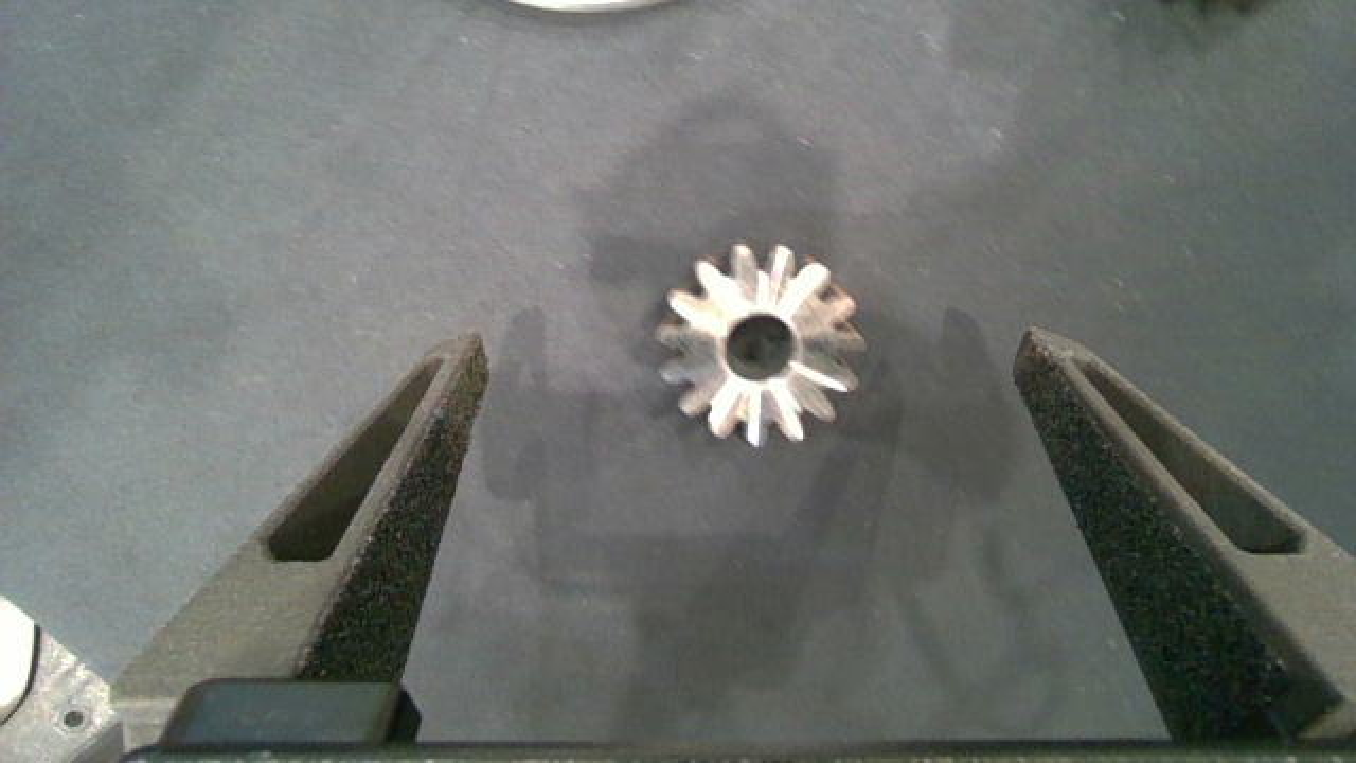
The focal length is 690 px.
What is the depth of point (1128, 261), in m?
0.155
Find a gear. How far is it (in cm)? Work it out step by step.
Pixel: (759, 335)
Edge pixels: (708, 416), (816, 264)
Size in the image = sqrt((816 - 708)**2 + (416 - 264)**2) = 186 px
Real size ~ 4.0 cm
Distance = focal length * real size / size in the image = 690 * 4.0 / 186 = 14.8 cm
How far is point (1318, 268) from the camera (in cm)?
15.2
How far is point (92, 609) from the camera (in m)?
0.203
